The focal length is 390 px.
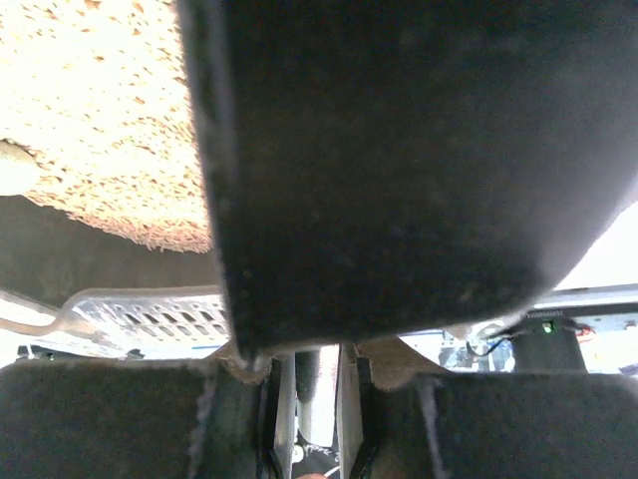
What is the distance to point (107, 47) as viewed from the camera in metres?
0.129

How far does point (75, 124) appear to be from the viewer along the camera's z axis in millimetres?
154

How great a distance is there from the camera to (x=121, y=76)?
5.43 inches

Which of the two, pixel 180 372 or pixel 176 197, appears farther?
pixel 176 197

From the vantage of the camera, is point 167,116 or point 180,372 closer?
point 180,372

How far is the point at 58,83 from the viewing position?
0.453 ft

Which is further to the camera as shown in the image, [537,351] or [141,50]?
[537,351]

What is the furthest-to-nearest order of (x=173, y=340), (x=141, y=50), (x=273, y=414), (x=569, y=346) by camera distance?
(x=569, y=346), (x=173, y=340), (x=141, y=50), (x=273, y=414)

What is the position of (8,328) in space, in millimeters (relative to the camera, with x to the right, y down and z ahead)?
(-142, 40, 174)

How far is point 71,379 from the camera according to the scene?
3.5 cm

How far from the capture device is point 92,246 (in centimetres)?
23.2

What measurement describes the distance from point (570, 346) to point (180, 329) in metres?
0.366

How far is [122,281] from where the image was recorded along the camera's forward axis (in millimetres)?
241

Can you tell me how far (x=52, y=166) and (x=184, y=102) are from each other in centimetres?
7.5

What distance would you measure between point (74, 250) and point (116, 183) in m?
0.067

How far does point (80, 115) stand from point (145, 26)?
5.1 cm

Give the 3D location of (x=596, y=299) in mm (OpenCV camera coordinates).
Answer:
(260, 57, 365)

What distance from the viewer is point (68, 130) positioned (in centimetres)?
15.6

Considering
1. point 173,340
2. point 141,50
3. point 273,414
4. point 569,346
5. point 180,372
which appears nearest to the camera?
point 180,372

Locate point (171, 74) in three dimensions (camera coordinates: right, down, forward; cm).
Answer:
(-5.3, -5.9, 13.8)

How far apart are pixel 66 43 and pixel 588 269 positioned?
1.229 ft

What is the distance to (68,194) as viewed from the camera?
19.0 cm

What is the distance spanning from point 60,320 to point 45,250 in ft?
0.149
